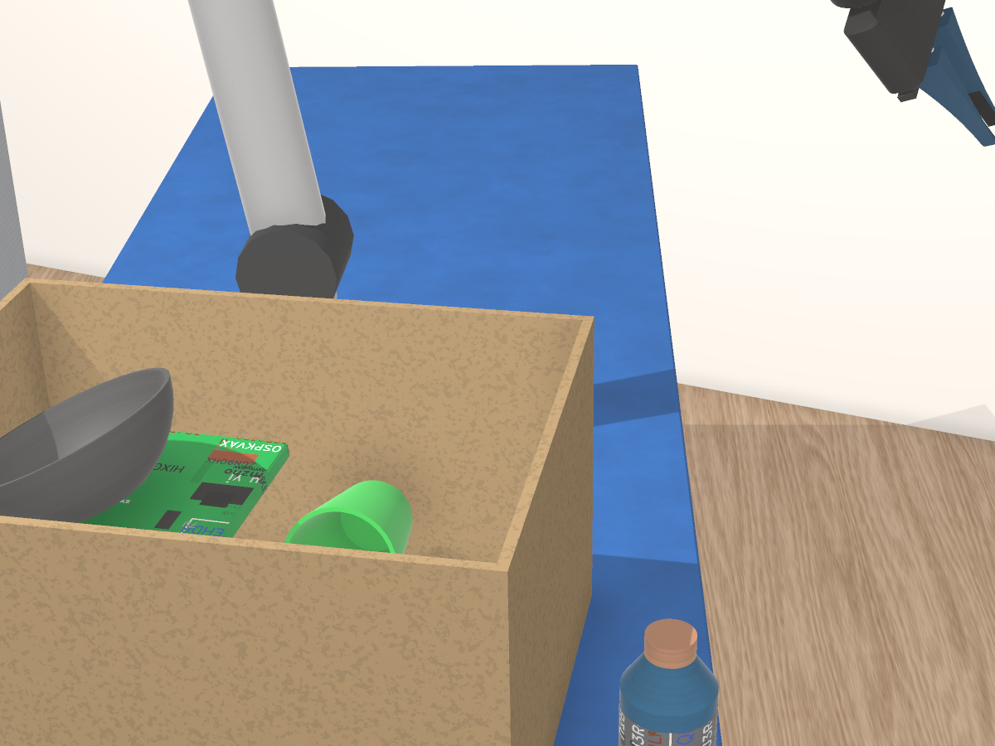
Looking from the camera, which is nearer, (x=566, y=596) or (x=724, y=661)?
(x=566, y=596)

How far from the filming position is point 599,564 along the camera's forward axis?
1238mm

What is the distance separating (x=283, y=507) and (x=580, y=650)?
239mm

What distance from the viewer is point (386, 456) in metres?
1.177

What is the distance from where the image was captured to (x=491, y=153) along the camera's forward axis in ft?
6.630

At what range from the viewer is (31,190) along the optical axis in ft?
13.191

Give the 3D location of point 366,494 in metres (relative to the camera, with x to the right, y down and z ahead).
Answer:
(-0.087, 0.081, 1.127)

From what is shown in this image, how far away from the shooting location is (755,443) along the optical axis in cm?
328.2

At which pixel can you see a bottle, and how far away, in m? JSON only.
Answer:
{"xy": [668, 691], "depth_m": 0.956}

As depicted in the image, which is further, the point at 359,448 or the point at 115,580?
the point at 359,448

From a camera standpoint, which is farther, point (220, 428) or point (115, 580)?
point (220, 428)

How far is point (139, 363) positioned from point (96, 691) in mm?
310

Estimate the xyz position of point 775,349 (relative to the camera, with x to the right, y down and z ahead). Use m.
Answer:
(0.557, -0.047, 3.382)

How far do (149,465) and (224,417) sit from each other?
0.154 m

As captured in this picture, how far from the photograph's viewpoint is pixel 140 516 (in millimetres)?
1073

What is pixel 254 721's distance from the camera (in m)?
0.921

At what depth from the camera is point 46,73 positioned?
3.849 metres

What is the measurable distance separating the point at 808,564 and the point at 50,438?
1.991m
